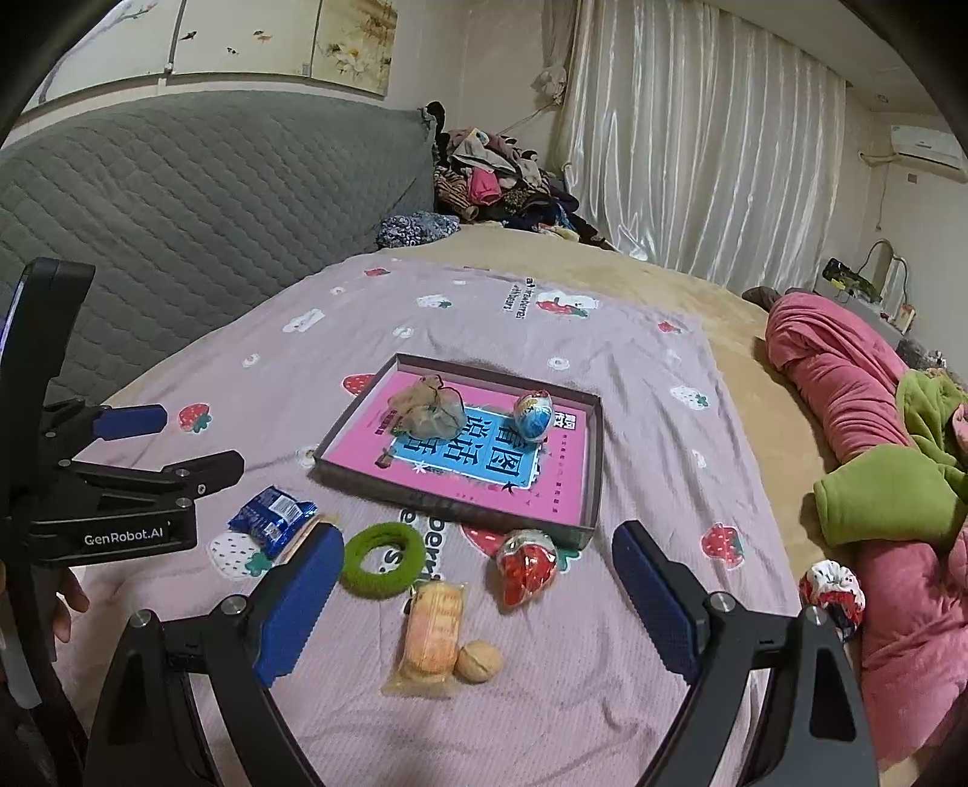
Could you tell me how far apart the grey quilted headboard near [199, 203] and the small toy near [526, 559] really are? 89.9 cm
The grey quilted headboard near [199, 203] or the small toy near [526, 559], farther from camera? the grey quilted headboard
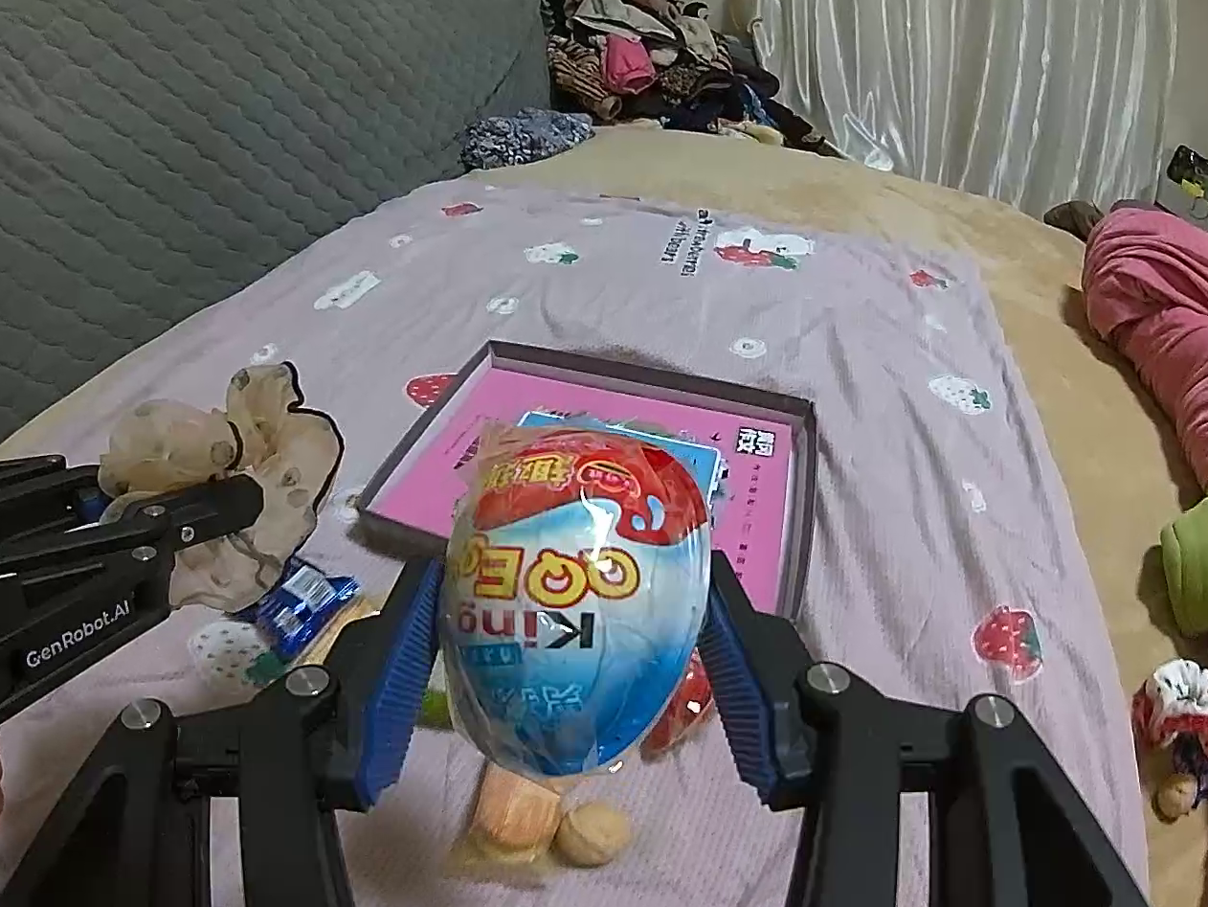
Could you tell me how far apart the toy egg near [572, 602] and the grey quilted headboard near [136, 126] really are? 86.4 cm
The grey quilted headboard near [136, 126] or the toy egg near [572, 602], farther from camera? the grey quilted headboard
